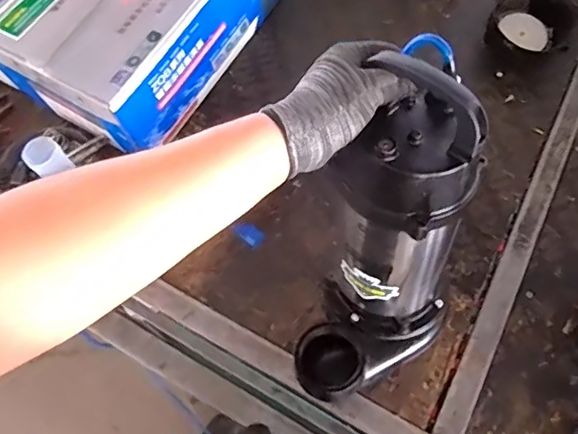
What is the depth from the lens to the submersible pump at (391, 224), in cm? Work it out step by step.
Edge pixels: (419, 59), (332, 401)
Actual size across the view: about 33.3 cm
Size in pixels = sqrt((419 - 332)^2 + (401 - 59)^2) = 353 px
Focal length: about 530 px
Distance from the camera = focal length * actual size / size in pixels = 530 * 33.3 / 353 = 50.0 cm
